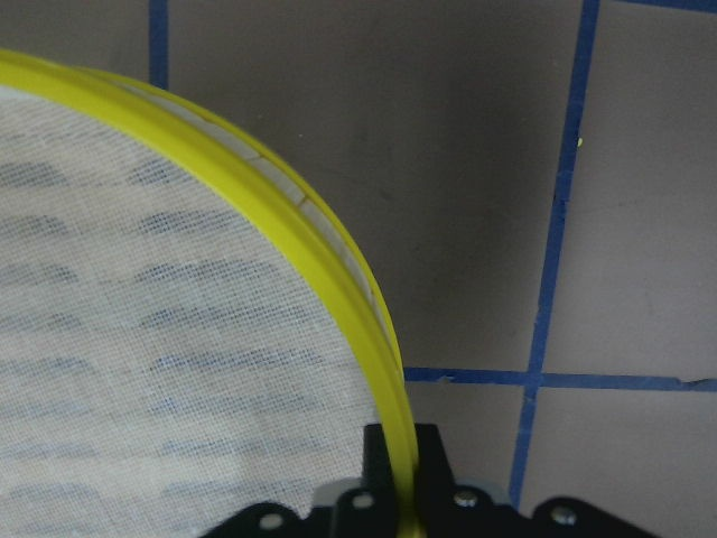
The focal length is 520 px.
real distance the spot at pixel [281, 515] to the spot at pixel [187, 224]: 9.2 cm.
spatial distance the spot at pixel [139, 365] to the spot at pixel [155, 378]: 0.7 cm.
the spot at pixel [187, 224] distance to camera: 16.2 cm.
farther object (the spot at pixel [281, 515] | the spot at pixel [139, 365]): The spot at pixel [139, 365].
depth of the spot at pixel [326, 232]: 13.1 cm.
